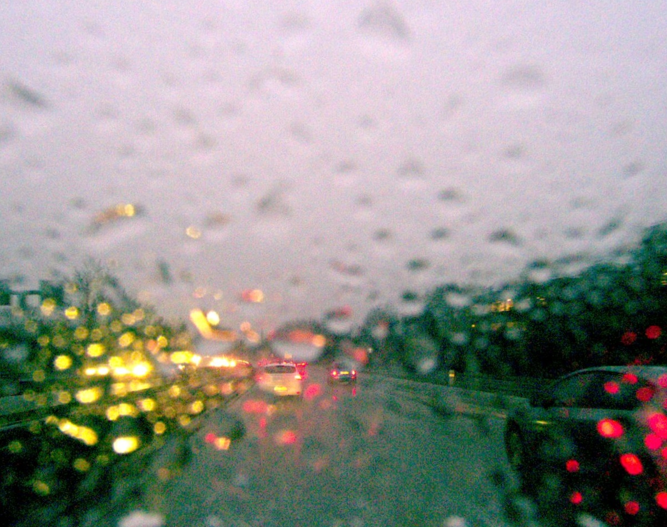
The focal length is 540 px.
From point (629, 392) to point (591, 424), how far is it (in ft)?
1.84

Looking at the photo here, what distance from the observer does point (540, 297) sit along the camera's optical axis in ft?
158

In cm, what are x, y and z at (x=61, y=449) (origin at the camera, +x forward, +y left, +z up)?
(806, 444, -293)

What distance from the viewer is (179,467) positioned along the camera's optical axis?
729 centimetres

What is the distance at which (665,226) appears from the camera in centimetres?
5904

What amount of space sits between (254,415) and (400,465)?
1203 centimetres

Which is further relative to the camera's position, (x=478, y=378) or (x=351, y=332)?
(x=351, y=332)

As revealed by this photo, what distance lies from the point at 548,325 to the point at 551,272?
4.58 meters

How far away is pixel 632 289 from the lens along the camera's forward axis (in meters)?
43.7

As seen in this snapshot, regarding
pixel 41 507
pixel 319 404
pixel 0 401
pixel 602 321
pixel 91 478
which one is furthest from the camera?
pixel 602 321

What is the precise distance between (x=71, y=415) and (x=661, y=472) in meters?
7.67

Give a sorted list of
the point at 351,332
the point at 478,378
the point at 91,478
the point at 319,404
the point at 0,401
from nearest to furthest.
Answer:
1. the point at 0,401
2. the point at 91,478
3. the point at 319,404
4. the point at 478,378
5. the point at 351,332

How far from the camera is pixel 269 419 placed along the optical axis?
18.8m

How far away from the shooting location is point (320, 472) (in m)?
7.11

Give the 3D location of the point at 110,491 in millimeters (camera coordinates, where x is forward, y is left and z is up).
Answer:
(6029, 2739, -2720)

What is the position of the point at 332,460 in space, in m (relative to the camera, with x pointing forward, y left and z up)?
(7.88, 0.02, -2.95)

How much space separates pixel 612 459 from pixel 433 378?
91.1 feet

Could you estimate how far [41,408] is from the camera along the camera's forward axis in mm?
7109

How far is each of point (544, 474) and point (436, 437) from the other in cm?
406

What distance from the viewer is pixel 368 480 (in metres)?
6.34

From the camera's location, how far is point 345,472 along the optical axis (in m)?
6.93

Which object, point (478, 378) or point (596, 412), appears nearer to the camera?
point (596, 412)
